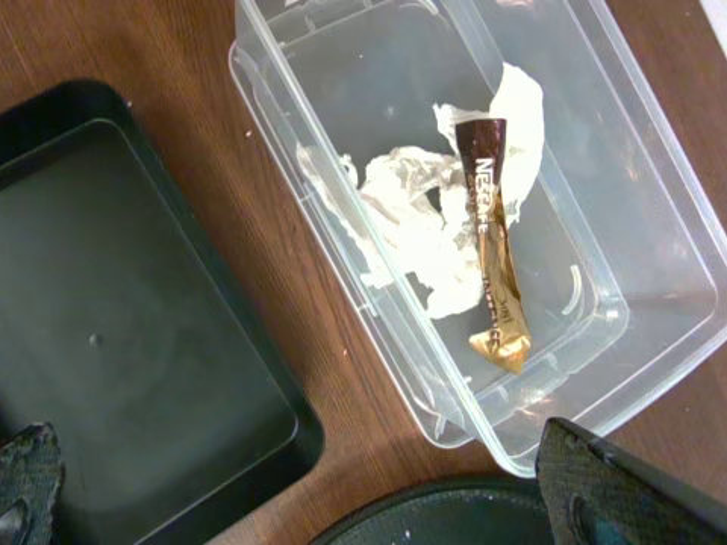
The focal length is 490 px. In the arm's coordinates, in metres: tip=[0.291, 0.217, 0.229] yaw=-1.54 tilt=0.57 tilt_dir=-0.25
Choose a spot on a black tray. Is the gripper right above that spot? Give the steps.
Black tray: pixel (32, 294)
Going straight down, the gripper lands at: (238, 353)
Offset right in the picture ≈ -0.131 m
Offset up in the picture ≈ 0.036 m
Picture right, in the arm's axes = (cos(yaw), sin(yaw)) = (cos(-1.54), sin(-1.54)) = (0.031, -1.000)
Picture up, in the arm's axes = (-sin(yaw), cos(yaw)) = (1.000, 0.031)
Move = offset right × picture right + offset up × picture up = -0.131 × (0.031, -1.000) + 0.036 × (1.000, 0.031) = (0.032, 0.132) m
Goal = tip + move = (0.291, 0.217) + (0.032, 0.132) = (0.323, 0.349) m
Distance to move = √(0.032² + 0.132²) = 0.136 m
Lined up (within 0.02 m)? 0.136 ≥ 0.02, so no
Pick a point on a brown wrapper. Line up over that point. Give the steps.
Brown wrapper: pixel (503, 342)
Going straight down, the gripper lands at: (238, 353)
Offset right in the picture ≈ 0.178 m
Offset up in the picture ≈ 0.009 m
Picture right, in the arm's axes = (cos(yaw), sin(yaw)) = (cos(-1.54), sin(-1.54)) = (0.031, -1.000)
Picture up, in the arm's axes = (-sin(yaw), cos(yaw)) = (1.000, 0.031)
Move = offset right × picture right + offset up × picture up = 0.178 × (0.031, -1.000) + 0.009 × (1.000, 0.031) = (0.015, -0.178) m
Goal = tip + move = (0.291, 0.217) + (0.015, -0.178) = (0.306, 0.039) m
Distance to move = √(0.015² + (-0.178)²) = 0.179 m
Already lined up (within 0.02 m)? 0.179 ≥ 0.02, so no
